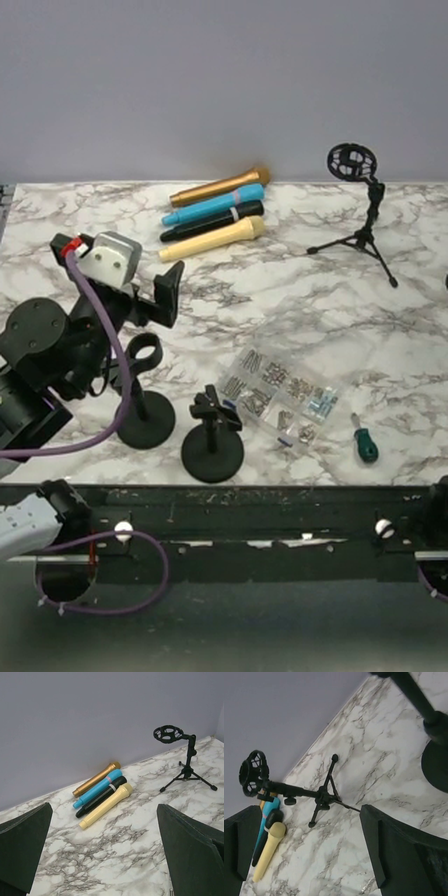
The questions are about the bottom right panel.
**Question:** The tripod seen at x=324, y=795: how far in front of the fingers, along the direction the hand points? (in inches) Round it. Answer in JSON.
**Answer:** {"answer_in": 6}

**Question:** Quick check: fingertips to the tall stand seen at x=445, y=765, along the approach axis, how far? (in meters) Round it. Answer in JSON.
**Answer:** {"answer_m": 0.12}

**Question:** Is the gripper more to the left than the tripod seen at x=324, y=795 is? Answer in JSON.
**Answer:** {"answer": true}

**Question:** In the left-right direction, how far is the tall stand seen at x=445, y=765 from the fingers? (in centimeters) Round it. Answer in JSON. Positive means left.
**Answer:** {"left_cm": -20}

